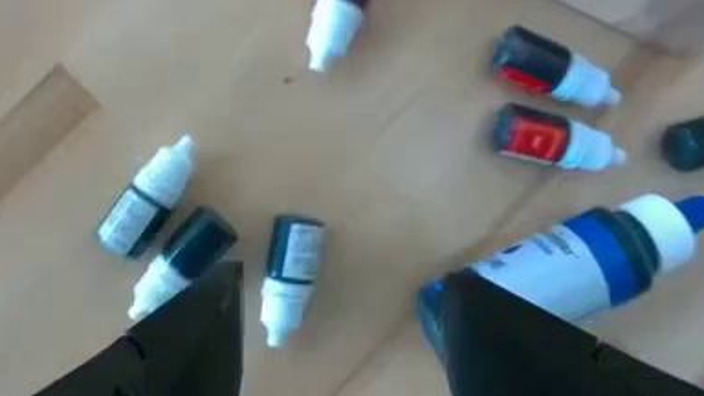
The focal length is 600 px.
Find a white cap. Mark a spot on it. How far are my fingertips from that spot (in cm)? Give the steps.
Where the fingertips would meet: pixel (348, 293), depth ≈ 11.0 cm
White cap: pixel (651, 209), depth ≈ 21.1 cm
Ahead = object depth - fingertip depth = 21.1 - 11.0 = 10.1 cm
Right of the fingertips ≈ 11.8 cm
Down from the fingertips ≈ -1.2 cm
Total distance = √(ahead² + right² + down²) = √(10.1² + 11.8² + (-1.2)²) = 15.6 cm
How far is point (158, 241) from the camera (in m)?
0.22
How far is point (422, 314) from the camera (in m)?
0.23
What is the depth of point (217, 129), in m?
0.23
